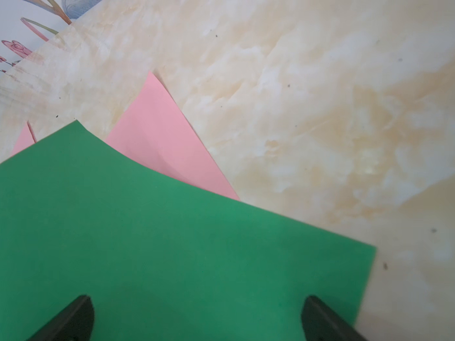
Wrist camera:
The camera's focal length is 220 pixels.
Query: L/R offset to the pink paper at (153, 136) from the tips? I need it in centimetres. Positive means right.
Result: -3.6
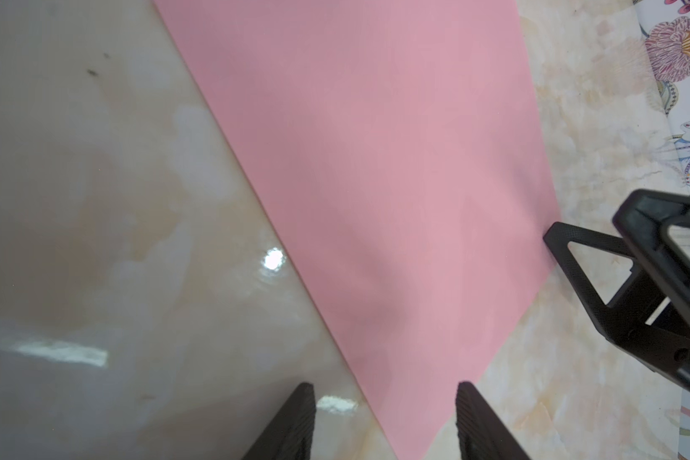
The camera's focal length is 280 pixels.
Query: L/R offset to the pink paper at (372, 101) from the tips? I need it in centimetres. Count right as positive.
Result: -0.6
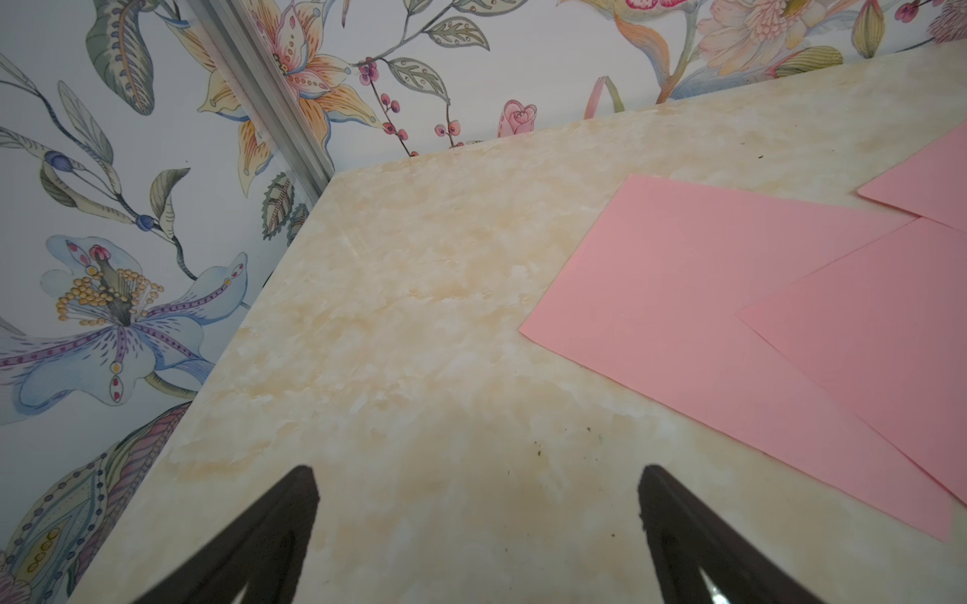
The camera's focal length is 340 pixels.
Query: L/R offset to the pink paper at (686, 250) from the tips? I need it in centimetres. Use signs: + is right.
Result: +14.6
